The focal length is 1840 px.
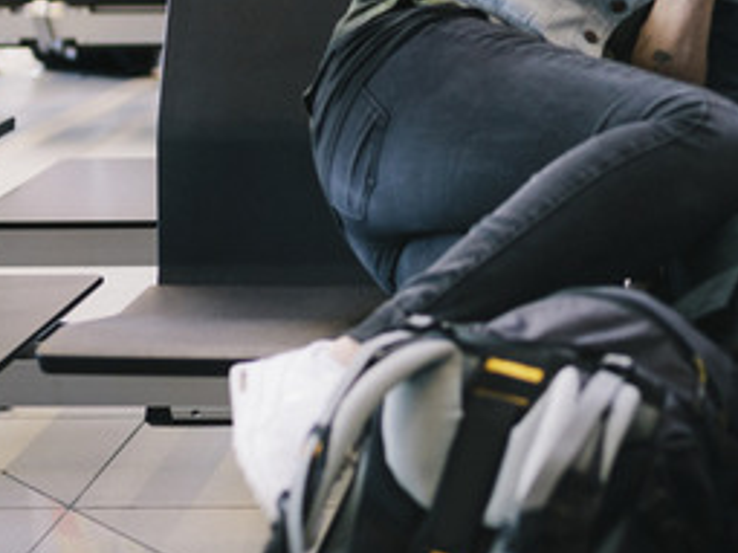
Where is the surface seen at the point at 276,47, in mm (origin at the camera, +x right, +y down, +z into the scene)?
(-127, -318, 2582)

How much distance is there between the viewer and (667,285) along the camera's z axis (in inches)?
72.9

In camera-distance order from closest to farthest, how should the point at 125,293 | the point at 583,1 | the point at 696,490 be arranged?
the point at 696,490, the point at 583,1, the point at 125,293

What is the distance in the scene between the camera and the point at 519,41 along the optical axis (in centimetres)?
188

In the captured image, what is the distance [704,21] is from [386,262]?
1.41ft

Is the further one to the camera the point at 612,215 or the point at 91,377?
the point at 91,377

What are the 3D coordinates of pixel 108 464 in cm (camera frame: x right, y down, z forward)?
(-41, 30, 303)

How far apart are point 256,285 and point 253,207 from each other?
11 centimetres

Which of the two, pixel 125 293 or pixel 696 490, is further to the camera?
pixel 125 293

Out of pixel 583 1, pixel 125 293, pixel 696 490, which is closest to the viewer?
pixel 696 490

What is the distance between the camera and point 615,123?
67.7 inches

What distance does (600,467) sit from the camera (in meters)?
1.41

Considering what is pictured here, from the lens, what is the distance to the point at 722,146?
1.67 metres

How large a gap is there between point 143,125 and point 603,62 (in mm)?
4171

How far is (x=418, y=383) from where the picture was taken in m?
1.45

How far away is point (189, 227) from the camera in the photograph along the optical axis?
259cm

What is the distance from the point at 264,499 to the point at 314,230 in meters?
1.05

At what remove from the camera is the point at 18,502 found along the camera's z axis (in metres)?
2.88

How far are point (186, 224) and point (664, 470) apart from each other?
128cm

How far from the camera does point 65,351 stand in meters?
2.11

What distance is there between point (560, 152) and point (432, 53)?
203 millimetres

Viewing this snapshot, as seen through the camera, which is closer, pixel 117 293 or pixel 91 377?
pixel 91 377

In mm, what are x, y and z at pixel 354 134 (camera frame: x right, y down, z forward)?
(-15, -149, 1942)
